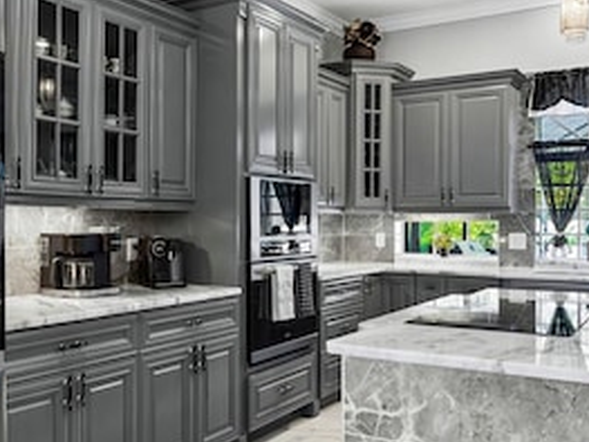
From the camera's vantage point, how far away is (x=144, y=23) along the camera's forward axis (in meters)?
3.78

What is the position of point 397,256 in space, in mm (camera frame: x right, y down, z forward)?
(913, 318, 6374)

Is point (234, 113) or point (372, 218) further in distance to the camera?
point (372, 218)

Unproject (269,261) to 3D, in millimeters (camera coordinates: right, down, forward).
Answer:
(-156, 240, 4225)

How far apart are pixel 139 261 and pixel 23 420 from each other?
5.02 feet

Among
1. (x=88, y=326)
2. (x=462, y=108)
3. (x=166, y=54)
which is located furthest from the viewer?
(x=462, y=108)

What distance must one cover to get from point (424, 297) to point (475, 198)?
2.99 ft

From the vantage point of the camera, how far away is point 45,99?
10.6 feet

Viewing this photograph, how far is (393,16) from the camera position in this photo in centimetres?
634

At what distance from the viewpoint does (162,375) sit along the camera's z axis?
341 centimetres

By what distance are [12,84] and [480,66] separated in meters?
4.21

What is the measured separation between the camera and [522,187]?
19.3ft

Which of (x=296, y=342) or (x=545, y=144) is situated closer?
(x=296, y=342)

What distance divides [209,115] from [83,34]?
92cm

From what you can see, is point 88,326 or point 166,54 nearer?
point 88,326

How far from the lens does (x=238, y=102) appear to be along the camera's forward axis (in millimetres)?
4004

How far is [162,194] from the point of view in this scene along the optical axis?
12.8 feet

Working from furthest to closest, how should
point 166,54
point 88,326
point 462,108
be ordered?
1. point 462,108
2. point 166,54
3. point 88,326

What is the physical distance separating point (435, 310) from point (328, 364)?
2.36m

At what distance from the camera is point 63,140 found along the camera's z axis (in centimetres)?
332

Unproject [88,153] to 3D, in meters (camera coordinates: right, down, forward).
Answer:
(-1.03, -0.33, 3.43)

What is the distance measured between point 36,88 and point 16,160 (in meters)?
0.36

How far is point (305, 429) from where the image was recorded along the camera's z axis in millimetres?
4518
